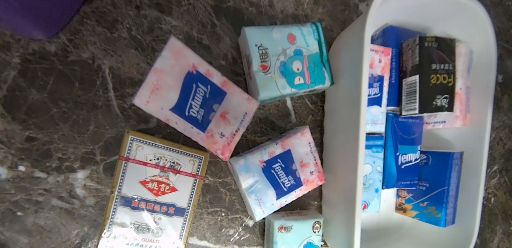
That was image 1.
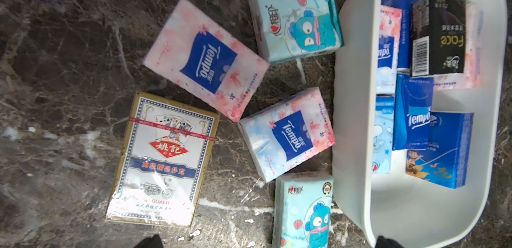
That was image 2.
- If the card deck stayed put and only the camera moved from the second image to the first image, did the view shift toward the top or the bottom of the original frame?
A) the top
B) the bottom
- A
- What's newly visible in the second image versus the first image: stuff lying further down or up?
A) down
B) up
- A
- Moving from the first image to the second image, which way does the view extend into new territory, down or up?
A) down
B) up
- A
